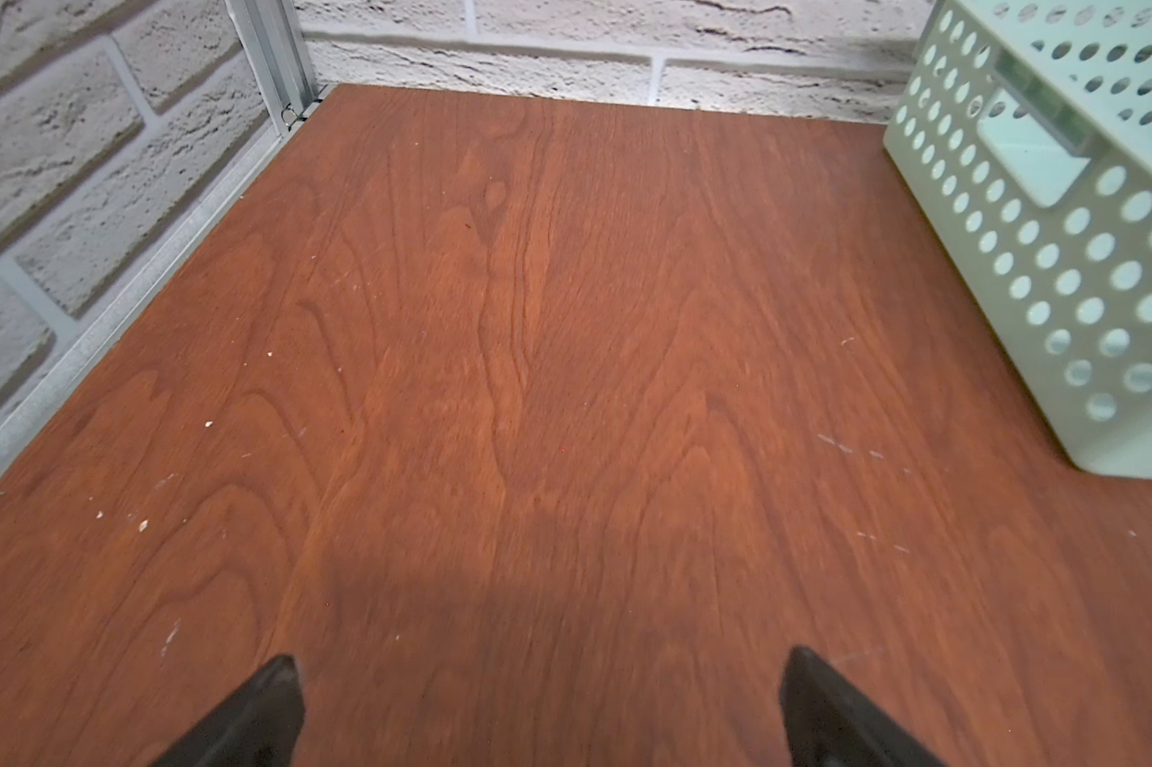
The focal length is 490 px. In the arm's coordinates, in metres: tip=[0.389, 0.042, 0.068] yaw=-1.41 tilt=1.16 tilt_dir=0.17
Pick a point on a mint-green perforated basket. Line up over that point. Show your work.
Mint-green perforated basket: at (1071, 256)
Going straight down, the gripper lands at: (549, 712)
Offset right in the picture ~ 0.196 m
Offset up in the picture ~ 0.130 m
Picture right, in the arm's axes = (cos(yaw), sin(yaw)) = (cos(-1.41), sin(-1.41)) = (0.160, -0.987)
Picture up, in the arm's axes = (-sin(yaw), cos(yaw)) = (0.987, 0.160)
Move = offset right * picture right + offset up * picture up = 0.196 * (0.160, -0.987) + 0.130 * (0.987, 0.160) = (0.160, -0.173) m
New position = tip + move = (0.389, 0.042) + (0.160, -0.173) = (0.549, -0.131) m
Length of the move = sqrt(0.160**2 + (-0.173)**2) = 0.236 m
Lined up before moving (within 0.02 m)? 0.236 >= 0.02, so no
